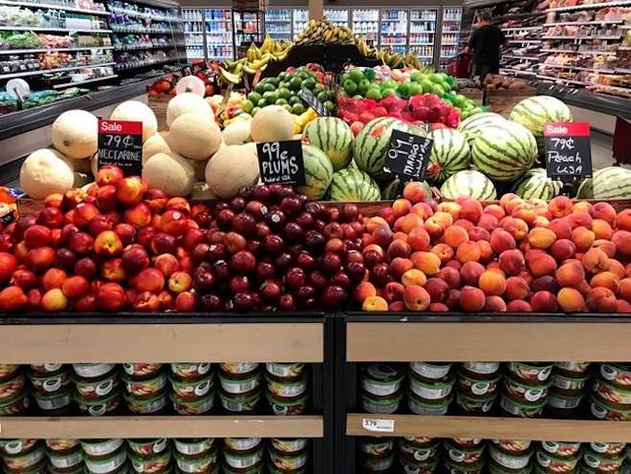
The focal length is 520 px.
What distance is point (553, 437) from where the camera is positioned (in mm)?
1457

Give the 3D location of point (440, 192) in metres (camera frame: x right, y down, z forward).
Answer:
(0.48, -0.17, 2.03)

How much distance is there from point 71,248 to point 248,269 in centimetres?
51

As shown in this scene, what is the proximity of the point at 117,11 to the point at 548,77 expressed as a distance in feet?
29.8

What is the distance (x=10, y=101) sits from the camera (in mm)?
5551

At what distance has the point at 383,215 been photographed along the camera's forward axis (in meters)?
1.71

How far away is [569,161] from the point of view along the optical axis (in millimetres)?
1897

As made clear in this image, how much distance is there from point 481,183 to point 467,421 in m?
0.91

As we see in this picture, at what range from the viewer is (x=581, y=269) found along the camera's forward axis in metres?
1.40

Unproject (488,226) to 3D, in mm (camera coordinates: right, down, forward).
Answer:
(526, -31, 1601)

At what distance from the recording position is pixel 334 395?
4.70ft

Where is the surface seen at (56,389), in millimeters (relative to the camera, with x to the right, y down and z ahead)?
(-740, 437, 1502)

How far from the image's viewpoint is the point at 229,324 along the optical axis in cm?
134

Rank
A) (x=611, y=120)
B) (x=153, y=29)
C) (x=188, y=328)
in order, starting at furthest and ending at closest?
(x=153, y=29)
(x=611, y=120)
(x=188, y=328)

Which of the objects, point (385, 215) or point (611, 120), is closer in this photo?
point (385, 215)

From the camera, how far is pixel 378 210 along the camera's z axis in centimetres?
177

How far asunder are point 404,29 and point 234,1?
5.39 metres

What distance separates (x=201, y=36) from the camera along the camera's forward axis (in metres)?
14.1

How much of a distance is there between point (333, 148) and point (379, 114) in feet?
2.25

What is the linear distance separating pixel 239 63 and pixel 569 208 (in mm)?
4026

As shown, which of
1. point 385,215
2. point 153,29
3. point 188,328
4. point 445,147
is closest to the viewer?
point 188,328

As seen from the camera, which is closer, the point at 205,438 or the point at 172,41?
the point at 205,438
